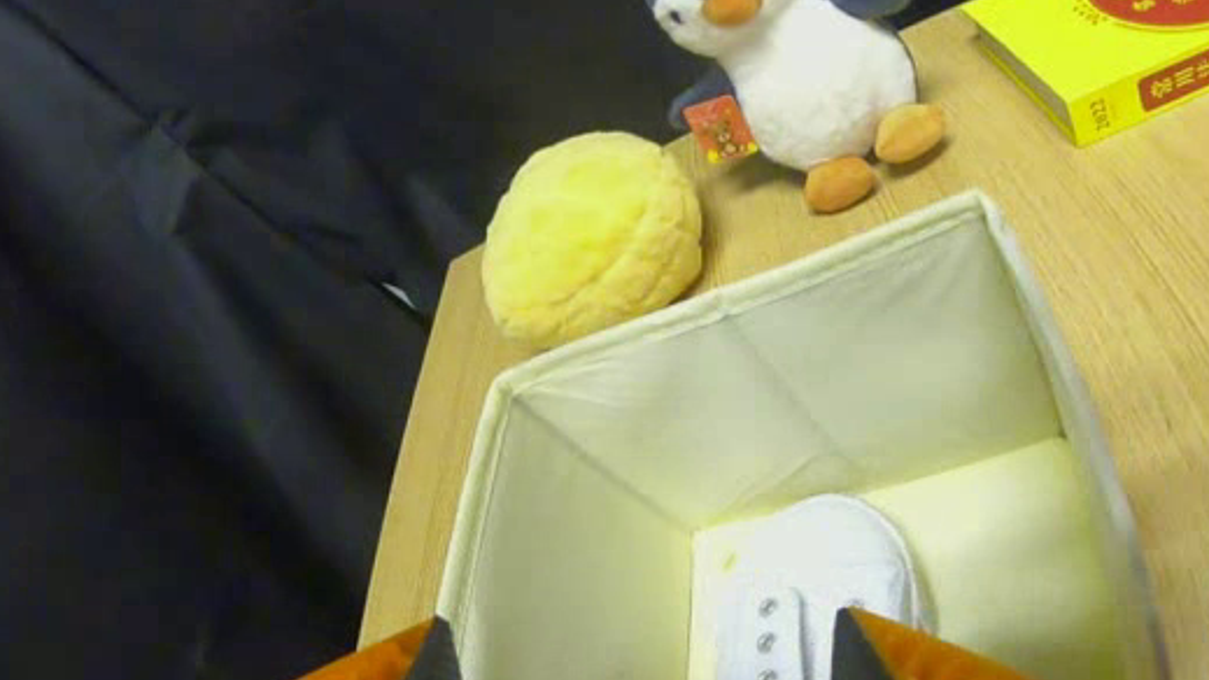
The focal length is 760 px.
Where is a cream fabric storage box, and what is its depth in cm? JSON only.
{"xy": [560, 478], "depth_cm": 28.3}
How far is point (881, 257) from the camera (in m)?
0.223
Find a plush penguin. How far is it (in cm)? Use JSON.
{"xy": [797, 61], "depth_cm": 44.6}
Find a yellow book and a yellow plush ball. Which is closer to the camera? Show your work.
Yellow book: at (1172, 17), depth ≈ 37.1 cm
Yellow plush ball: at (590, 236), depth ≈ 46.9 cm
Comparison: 37.1 < 46.9
Closer: yellow book
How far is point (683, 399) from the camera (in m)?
0.280
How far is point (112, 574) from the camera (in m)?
0.631
